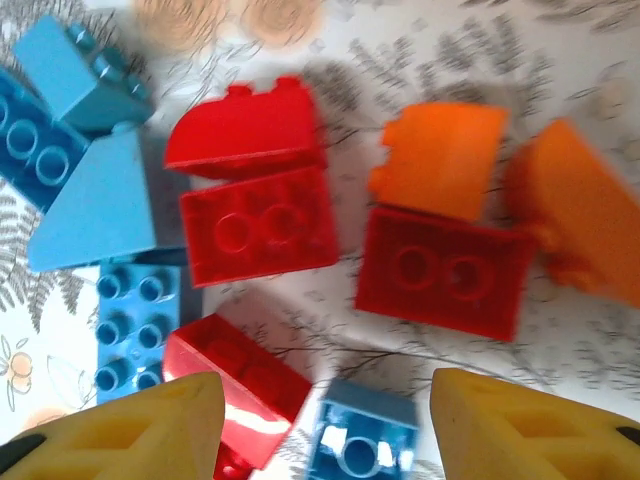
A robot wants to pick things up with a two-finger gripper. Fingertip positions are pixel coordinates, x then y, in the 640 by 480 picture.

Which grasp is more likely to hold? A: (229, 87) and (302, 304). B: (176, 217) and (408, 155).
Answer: A

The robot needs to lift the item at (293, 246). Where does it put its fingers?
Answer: [[247, 78], [249, 309]]

